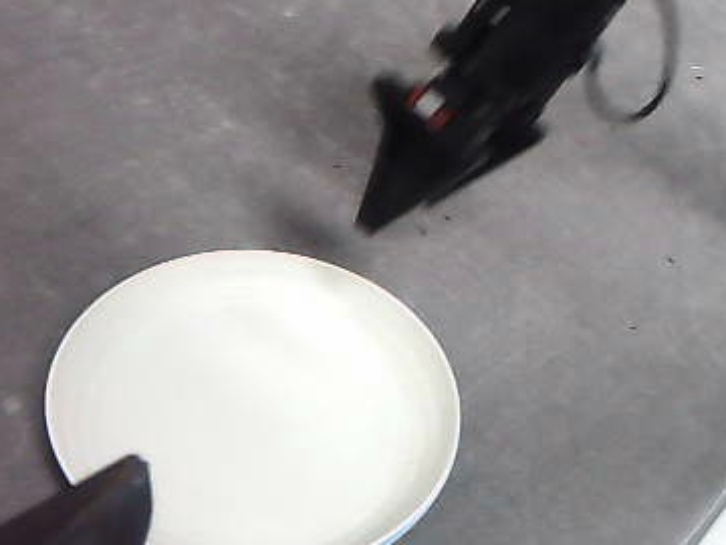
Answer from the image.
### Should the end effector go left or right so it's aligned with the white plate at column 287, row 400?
For the white plate at column 287, row 400, it's left.

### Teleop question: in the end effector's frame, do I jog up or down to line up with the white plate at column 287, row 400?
You'd move down.

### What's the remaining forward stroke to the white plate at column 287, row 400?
About 13.3 in, forward only.

